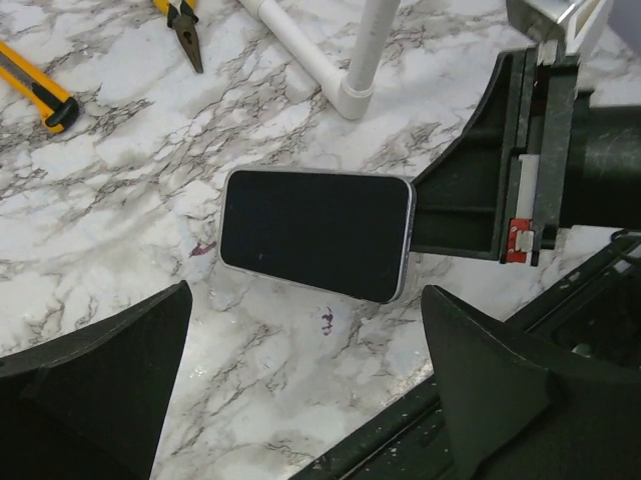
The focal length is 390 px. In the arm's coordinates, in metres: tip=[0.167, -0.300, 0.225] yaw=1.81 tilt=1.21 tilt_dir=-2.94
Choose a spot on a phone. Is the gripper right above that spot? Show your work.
Phone: pixel (326, 230)
Where the gripper would land: (291, 344)
Error right in the image ≈ 0.015 m
Error up in the image ≈ 0.053 m
Image right, in the arm's axes = (cos(yaw), sin(yaw)) = (cos(1.81), sin(1.81)) = (-0.237, 0.972)
Image up, in the arm's axes = (-sin(yaw), cos(yaw)) = (-0.972, -0.237)
Move = error right × image right + error up × image up = 0.015 × (-0.237, 0.972) + 0.053 × (-0.972, -0.237) = (-0.055, 0.002) m
Target = tip + move = (0.167, -0.300) + (-0.055, 0.002) = (0.112, -0.298) m
Length of the move = √((-0.055)² + 0.002²) = 0.055 m
Lined up (within 0.02 m)? 0.055 ≥ 0.02, so no
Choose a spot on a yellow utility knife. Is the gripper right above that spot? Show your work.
Yellow utility knife: pixel (58, 109)
Where the gripper would land: (291, 344)
Error right in the image ≈ -0.230 m
Error up in the image ≈ 0.214 m
Image right, in the arm's axes = (cos(yaw), sin(yaw)) = (cos(1.81), sin(1.81)) = (-0.237, 0.972)
Image up, in the arm's axes = (-sin(yaw), cos(yaw)) = (-0.972, -0.237)
Move = error right × image right + error up × image up = -0.230 × (-0.237, 0.972) + 0.214 × (-0.972, -0.237) = (-0.153, -0.274) m
Target = tip + move = (0.167, -0.300) + (-0.153, -0.274) = (0.014, -0.574) m
Length of the move = √((-0.153)² + (-0.274)²) = 0.314 m
Lined up (within 0.02 m)? 0.314 ≥ 0.02, so no
